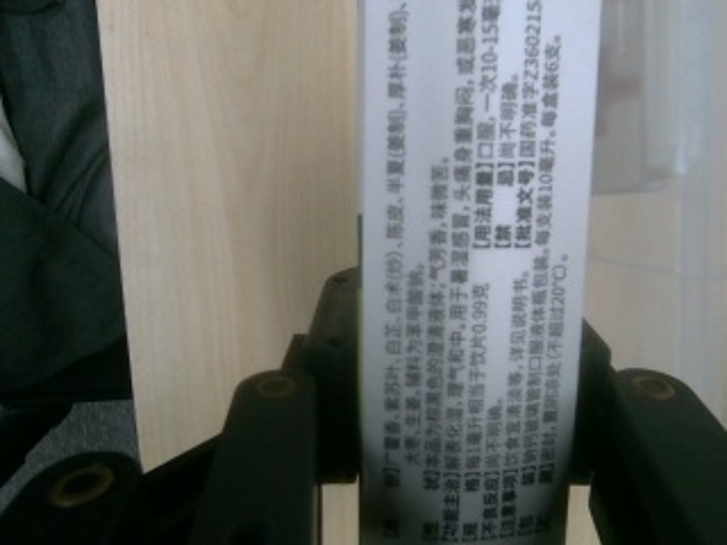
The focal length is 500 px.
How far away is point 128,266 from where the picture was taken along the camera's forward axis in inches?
9.56

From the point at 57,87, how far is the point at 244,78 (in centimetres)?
17.8

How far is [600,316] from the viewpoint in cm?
24.7

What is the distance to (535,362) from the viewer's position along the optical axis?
0.226ft

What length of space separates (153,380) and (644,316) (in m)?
0.252

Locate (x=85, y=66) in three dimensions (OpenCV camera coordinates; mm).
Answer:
(-179, -132, 324)

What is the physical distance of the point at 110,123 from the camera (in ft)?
0.762

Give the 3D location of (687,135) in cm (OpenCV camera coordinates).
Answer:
(15.9, -6.8, 23.4)

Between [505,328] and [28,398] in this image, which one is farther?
[28,398]

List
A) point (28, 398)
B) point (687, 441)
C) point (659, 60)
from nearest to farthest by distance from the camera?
point (687, 441)
point (659, 60)
point (28, 398)

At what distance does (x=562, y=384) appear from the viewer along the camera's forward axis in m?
0.070

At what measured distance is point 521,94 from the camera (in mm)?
63

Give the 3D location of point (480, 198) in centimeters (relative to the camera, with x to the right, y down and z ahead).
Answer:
(1.6, -1.0, 6.5)

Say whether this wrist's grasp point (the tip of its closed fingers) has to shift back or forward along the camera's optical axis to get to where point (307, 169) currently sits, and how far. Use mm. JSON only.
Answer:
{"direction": "forward", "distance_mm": 124}

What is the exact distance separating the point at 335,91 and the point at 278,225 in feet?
0.224

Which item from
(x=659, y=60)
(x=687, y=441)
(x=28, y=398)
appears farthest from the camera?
(x=28, y=398)

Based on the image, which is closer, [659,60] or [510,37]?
[510,37]

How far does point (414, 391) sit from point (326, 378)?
1.6cm

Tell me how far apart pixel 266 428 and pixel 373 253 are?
2.7 cm

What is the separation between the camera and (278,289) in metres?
0.245

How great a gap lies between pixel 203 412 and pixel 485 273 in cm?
22.3

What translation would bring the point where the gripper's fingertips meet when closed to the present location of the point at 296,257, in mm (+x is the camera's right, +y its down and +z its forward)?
(-47, -14, 131)

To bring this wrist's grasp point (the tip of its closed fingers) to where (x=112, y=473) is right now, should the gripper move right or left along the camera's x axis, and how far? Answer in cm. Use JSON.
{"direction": "left", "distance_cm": 4.6}

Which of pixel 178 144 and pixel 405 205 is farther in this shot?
pixel 178 144

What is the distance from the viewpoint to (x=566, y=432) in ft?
0.233

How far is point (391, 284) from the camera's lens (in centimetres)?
6.8

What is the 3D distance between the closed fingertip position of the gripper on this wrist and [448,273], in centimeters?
4.6
